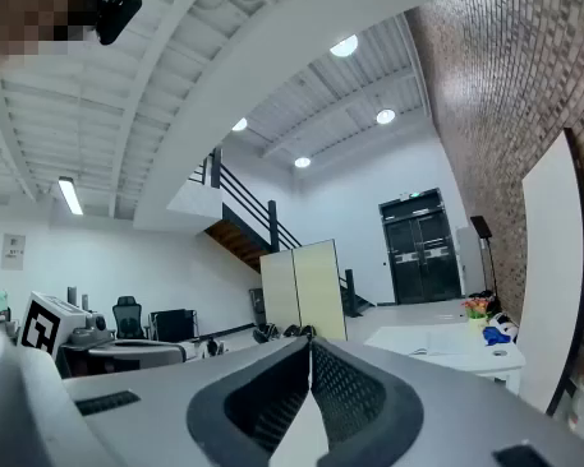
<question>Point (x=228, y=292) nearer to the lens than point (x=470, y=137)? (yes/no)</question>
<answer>No</answer>
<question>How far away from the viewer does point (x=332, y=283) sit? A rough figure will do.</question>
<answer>10 feet</answer>
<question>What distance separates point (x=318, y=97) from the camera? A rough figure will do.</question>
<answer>16 feet</answer>
